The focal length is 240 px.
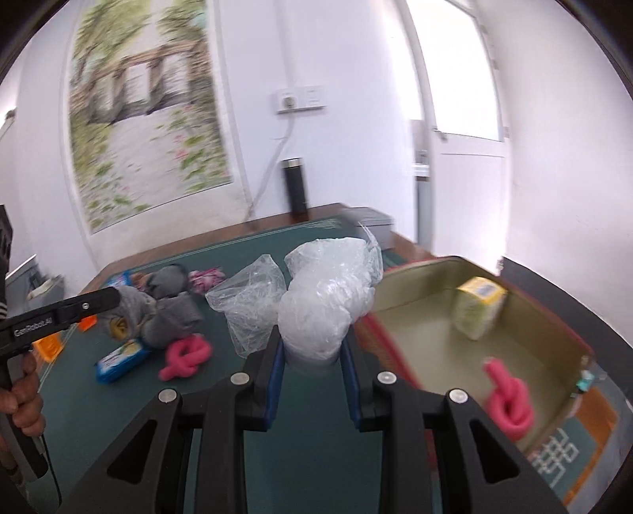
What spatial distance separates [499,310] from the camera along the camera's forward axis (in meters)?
0.232

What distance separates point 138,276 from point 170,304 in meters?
0.241

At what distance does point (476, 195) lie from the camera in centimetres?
98.2

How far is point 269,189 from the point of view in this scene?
0.824 meters

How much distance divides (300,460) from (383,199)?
0.951 meters

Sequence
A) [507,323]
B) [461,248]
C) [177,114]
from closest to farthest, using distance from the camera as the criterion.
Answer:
[507,323], [177,114], [461,248]

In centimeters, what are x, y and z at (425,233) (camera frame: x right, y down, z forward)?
(51.6, -16.6, 100.6)

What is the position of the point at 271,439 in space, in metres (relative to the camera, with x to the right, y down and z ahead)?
(-0.036, 0.149, 0.174)

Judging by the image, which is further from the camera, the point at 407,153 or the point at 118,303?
the point at 407,153

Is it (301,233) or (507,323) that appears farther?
(301,233)

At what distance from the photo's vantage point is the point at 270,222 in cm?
78.7

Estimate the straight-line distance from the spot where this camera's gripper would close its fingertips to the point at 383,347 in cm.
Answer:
9.6

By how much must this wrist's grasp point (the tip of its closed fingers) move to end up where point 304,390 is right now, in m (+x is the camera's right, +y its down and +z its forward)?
(-0.008, 0.084, 0.092)

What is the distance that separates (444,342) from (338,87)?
88.5cm

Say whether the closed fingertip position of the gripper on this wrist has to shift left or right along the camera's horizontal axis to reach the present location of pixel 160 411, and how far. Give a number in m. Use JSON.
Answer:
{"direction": "left", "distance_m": 0.047}

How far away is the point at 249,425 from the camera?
0.064 meters

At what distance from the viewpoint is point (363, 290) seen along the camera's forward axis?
0.125 m

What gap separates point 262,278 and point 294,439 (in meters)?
0.145

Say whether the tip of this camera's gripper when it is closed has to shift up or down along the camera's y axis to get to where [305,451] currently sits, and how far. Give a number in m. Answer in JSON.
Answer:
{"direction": "down", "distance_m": 0.114}

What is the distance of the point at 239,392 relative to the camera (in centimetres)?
6.8

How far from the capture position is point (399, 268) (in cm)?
29.1

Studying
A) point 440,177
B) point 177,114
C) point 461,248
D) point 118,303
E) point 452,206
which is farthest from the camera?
point 461,248

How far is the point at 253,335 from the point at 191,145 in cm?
82.8

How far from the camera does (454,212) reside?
95.0 centimetres

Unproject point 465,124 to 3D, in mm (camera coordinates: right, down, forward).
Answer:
(759, -718, 857)

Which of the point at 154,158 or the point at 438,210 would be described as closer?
the point at 154,158

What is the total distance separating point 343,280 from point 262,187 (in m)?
0.777
